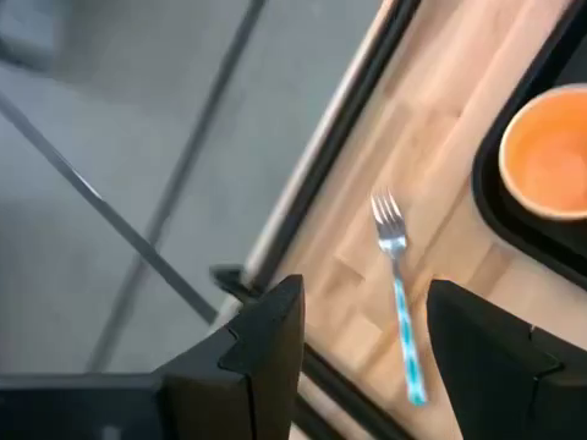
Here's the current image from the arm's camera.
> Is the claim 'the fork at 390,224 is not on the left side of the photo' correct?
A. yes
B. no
A. yes
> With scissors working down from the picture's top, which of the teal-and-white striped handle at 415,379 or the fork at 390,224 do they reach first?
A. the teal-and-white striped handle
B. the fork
B. the fork
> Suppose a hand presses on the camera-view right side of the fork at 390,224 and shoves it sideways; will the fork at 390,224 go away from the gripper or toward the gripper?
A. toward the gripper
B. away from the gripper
A. toward the gripper
